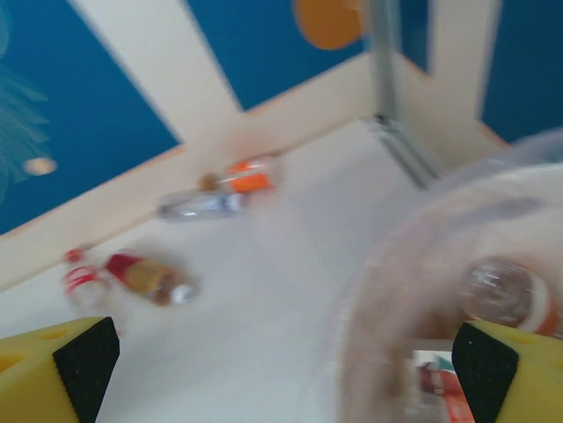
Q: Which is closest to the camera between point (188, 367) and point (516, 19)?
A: point (516, 19)
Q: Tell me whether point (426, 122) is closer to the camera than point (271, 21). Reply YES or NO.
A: NO
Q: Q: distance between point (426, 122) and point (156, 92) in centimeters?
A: 46.4 centimetres
